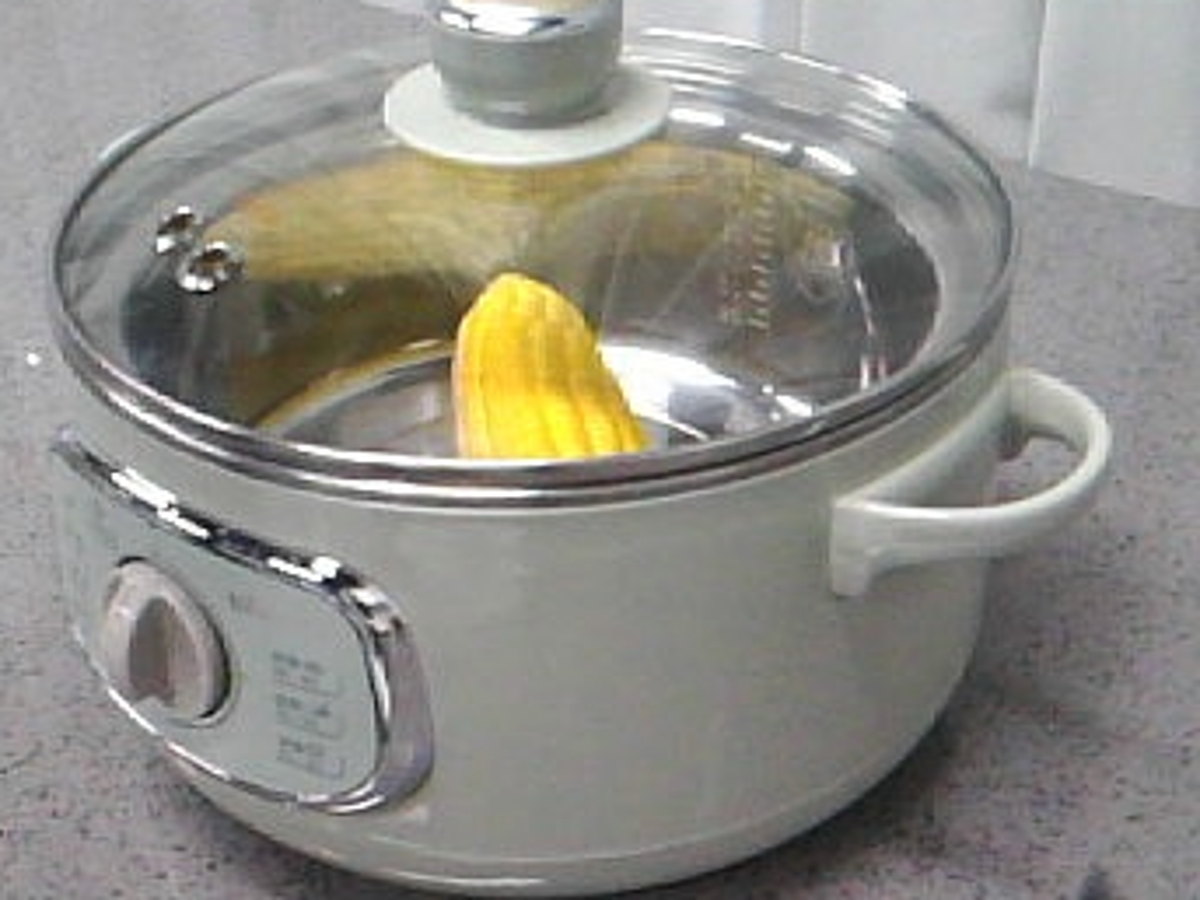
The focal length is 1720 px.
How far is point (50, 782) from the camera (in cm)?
48.0
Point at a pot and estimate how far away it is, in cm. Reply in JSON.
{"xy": [470, 674], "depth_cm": 36.4}
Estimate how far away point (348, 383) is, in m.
0.518
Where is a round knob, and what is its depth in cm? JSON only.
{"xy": [159, 649], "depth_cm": 38.9}
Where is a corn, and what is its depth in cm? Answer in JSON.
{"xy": [533, 383], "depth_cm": 45.5}
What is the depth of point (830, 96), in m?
0.474
